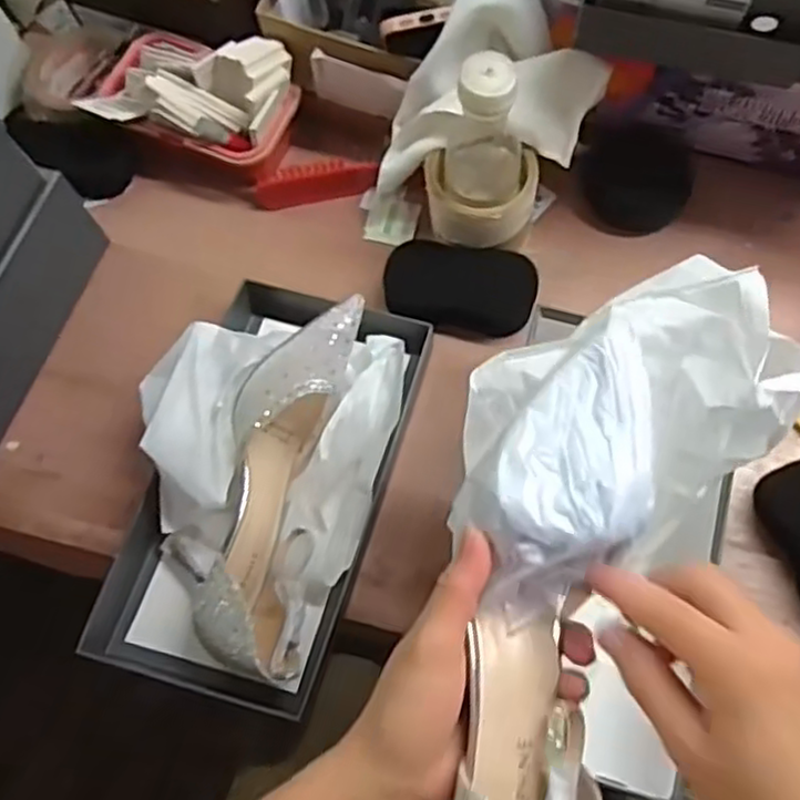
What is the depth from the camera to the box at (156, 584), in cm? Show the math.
Edges: (327, 301), (180, 687)
True size across the line of sight ≈ 30.2 cm
Size in pixels = √((327 - 180)² + (687 - 301)²) = 413 px
Focal length ≈ 760 px
Distance = focal length × true size / size in pixels = 760 × 30.2 / 413 = 55.6 cm
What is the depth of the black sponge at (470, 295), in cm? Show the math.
Edges: (382, 280), (536, 300)
True size across the line of sight ≈ 13.0 cm
Size in pixels = √((536 - 382)² + (300 - 280)²) = 155 px
Distance = focal length × true size / size in pixels = 760 × 13.0 / 155 = 63.7 cm
